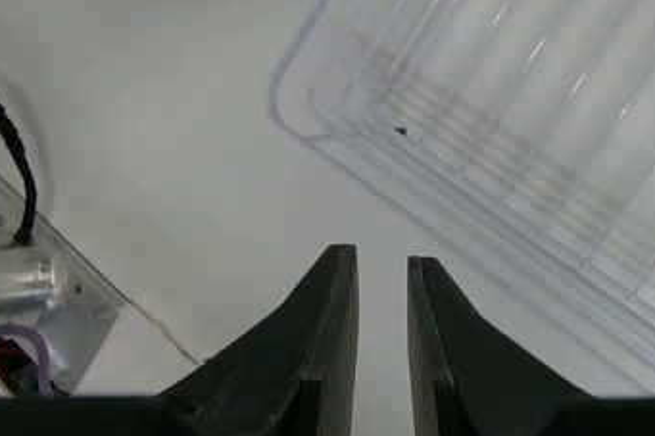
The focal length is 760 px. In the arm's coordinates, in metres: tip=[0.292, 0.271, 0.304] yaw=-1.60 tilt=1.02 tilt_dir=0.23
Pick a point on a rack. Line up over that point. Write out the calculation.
Rack: pixel (550, 54)
Where the gripper would land: (587, 252)
Offset right in the image: about -0.016 m
Offset up in the image: about 0.117 m
Image right, in the arm's axes = (cos(yaw), sin(yaw)) = (cos(-1.60), sin(-1.60)) = (-0.029, -1.000)
Image up, in the arm's axes = (-sin(yaw), cos(yaw)) = (1.000, -0.029)
Move = offset right * image right + offset up * image up = -0.016 * (-0.029, -1.000) + 0.117 * (1.000, -0.029) = (0.117, 0.013) m
Target = tip + move = (0.292, 0.271) + (0.117, 0.013) = (0.409, 0.284) m
Distance to move = sqrt(0.117^2 + 0.013^2) = 0.118 m
Lined up to begin with (within 0.02 m)? 0.118 >= 0.02, so no
